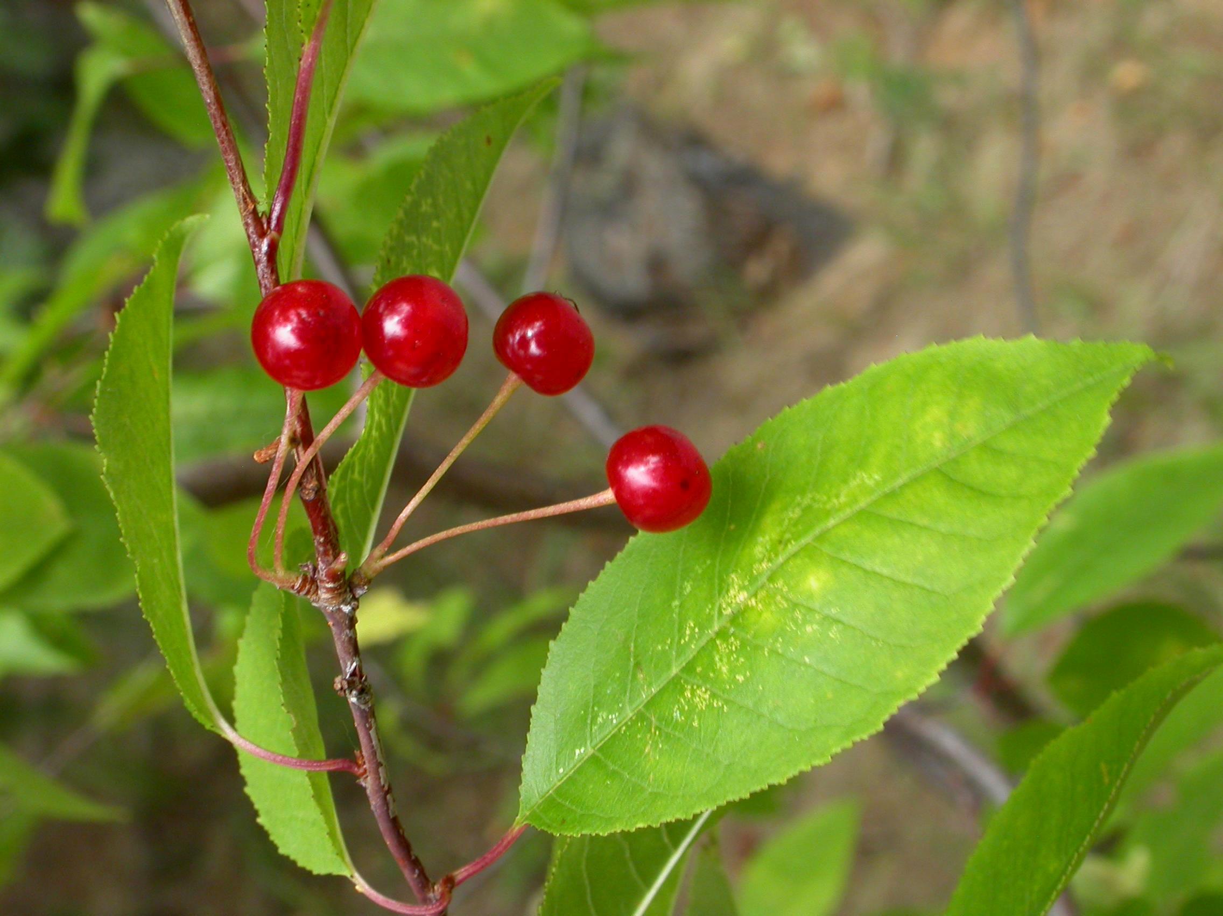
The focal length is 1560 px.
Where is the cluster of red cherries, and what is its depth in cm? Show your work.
Position in the image: (434, 352)
Endpoints: (273, 290), (706, 466)
Size in pixels = √((706 − 273)² + (466 − 290)²) = 467 px
Actual size ≈ 3.6 cm
Depth = focal length × actual size ÷ size in pixels = 1560 × 3.6 ÷ 467 = 12.0 cm
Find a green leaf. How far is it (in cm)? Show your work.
Position in the image: (812, 584)
Endpoints: (519, 818), (1125, 344)
Size in pixels = √((1125 − 519)² + (818 − 344)²) = 769 px
Actual size ≈ 6.0 cm
Depth = focal length × actual size ÷ size in pixels = 1560 × 6.0 ÷ 769 = 12.2 cm
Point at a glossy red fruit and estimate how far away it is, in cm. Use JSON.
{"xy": [306, 334], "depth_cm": 11.3}
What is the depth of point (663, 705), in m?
0.13
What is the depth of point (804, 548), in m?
0.12
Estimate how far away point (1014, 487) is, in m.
0.12
